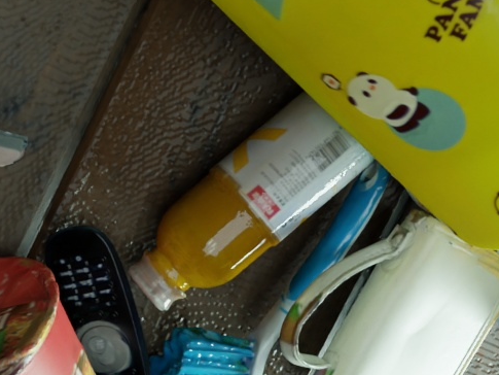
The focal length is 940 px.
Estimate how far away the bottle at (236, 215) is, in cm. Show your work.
Opposite edges: (142, 292), (340, 125)
Physical size ≈ 17.4 cm
Size in the image = sqrt((340 - 142)^2 + (292 - 125)^2) = 259 px
Depth = focal length * physical size / size in the image = 940 * 17.4 / 259 = 63.2 cm
